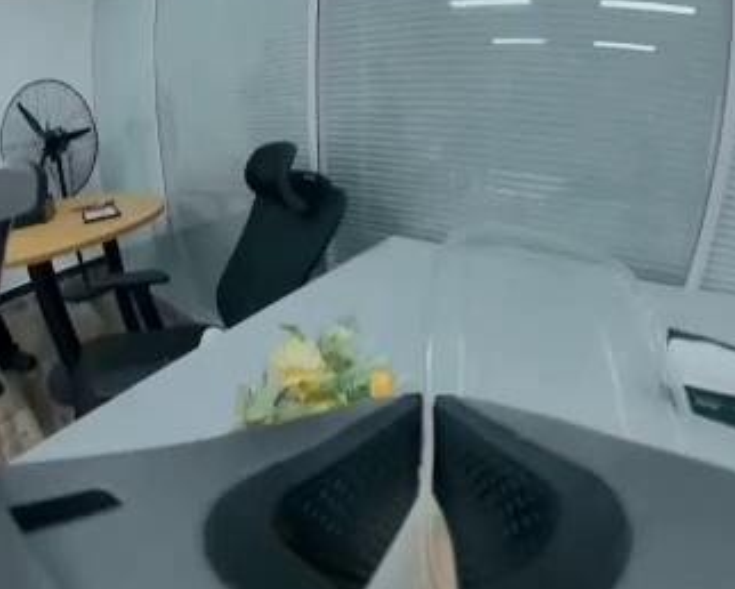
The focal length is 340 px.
<question>Seen from the camera, which is farther off, the box at (717, 377) or the spot at pixel (309, 44)?</question>
<answer>spot at pixel (309, 44)</answer>
<question>Which has the larger depth value, the spot at pixel (265, 183) or the flowers at (304, 373)?</question>
<answer>spot at pixel (265, 183)</answer>
<question>Camera distance of the table at (188, 405)? I need it in cm. Leave out the unit.</question>
<answer>44</answer>
<question>How far apart, point to point, are the table at (188, 405) and the box at (717, 377)? I need it in cm. Leave out the unit.</question>
<answer>65</answer>
<question>Estimate how far from the lens the spot at pixel (382, 165) is. I need it in cm. Leave out the unit.</question>
<answer>92</answer>
